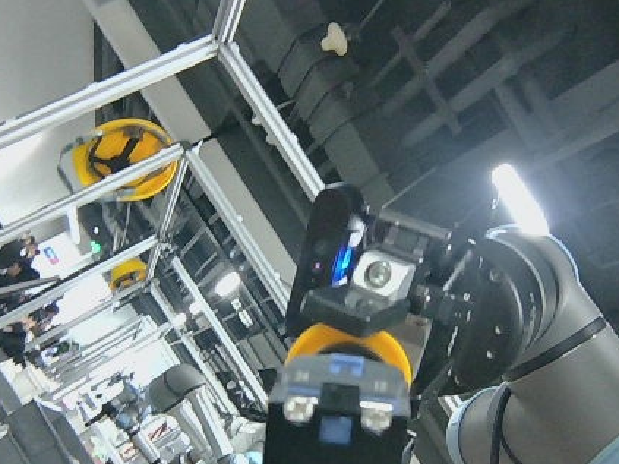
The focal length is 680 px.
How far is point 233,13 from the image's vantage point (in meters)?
1.246

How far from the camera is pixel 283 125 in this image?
4.219ft

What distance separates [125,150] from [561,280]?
1.666 metres

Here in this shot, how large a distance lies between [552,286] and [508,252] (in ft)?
0.188

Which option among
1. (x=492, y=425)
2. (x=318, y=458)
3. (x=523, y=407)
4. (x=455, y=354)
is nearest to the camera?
(x=318, y=458)

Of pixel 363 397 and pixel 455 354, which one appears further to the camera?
pixel 455 354

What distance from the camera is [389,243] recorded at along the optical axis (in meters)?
0.270

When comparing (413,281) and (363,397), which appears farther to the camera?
(413,281)

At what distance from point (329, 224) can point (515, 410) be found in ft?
0.798

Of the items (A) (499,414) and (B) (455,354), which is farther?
(A) (499,414)

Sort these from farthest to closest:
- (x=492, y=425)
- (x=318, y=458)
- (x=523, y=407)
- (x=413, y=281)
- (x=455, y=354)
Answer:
(x=492, y=425), (x=523, y=407), (x=455, y=354), (x=413, y=281), (x=318, y=458)

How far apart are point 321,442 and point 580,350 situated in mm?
246

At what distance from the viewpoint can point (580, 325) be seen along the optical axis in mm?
411

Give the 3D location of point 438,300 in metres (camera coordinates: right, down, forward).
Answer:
(0.058, 0.031, 0.304)

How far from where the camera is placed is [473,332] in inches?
12.89

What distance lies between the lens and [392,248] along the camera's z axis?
0.270 metres

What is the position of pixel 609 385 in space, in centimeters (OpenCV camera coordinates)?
(18.3, 9.3, 40.0)

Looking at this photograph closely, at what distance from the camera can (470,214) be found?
1.117ft

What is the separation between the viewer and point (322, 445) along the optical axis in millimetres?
221

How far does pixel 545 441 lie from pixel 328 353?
237 millimetres

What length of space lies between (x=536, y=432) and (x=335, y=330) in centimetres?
23.6

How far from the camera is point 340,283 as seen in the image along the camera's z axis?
0.250 meters

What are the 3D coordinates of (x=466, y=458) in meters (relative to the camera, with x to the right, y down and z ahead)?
(0.124, 0.179, 0.521)
